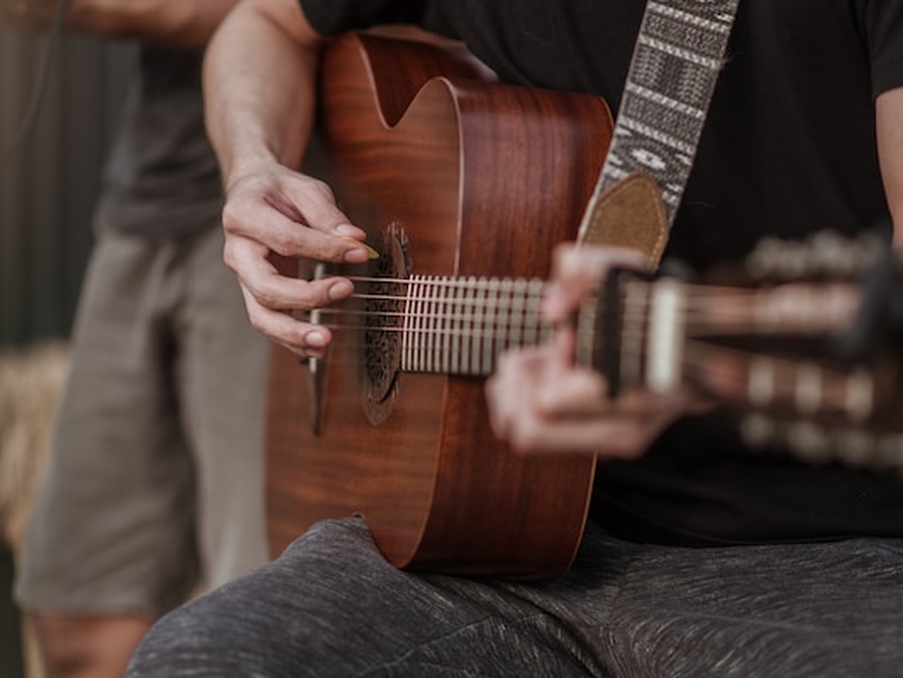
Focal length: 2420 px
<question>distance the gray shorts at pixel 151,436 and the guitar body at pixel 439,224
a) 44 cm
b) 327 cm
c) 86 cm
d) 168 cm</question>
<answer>c</answer>
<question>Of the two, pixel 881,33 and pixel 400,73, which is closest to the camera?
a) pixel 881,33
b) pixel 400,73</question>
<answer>a</answer>
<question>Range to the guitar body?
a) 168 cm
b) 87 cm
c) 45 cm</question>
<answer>a</answer>
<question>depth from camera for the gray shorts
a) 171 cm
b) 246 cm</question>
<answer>b</answer>
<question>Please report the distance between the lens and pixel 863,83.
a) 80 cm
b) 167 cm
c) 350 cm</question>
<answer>b</answer>
